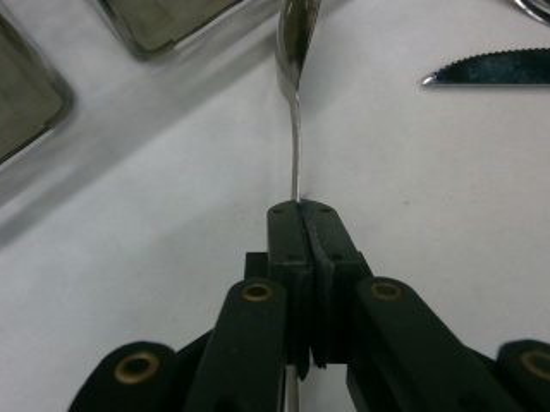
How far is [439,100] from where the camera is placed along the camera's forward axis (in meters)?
0.137

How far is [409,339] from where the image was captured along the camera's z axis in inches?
2.20

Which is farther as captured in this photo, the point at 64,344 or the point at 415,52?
the point at 415,52

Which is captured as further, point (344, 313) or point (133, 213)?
point (133, 213)

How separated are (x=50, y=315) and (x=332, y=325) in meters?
0.097

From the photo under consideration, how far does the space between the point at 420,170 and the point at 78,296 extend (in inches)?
4.83

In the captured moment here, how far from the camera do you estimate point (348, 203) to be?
12.8cm

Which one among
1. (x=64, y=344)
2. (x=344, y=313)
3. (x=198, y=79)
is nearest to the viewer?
(x=344, y=313)

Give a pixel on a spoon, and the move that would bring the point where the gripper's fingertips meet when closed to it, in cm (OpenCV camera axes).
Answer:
(298,52), offset (0.0, -5.5, 0.2)

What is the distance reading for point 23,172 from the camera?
0.419 feet

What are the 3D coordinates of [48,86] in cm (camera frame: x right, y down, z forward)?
(-7.2, -3.8, 11.7)

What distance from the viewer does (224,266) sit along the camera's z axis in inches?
4.83

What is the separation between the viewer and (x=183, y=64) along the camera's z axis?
0.138 m

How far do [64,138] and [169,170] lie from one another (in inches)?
1.57

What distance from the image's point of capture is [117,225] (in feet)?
0.410

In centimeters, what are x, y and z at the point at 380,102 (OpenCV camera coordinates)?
(3.8, -3.8, 13.6)

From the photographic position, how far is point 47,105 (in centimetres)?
12.1

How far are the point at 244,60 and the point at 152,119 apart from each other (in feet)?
0.133
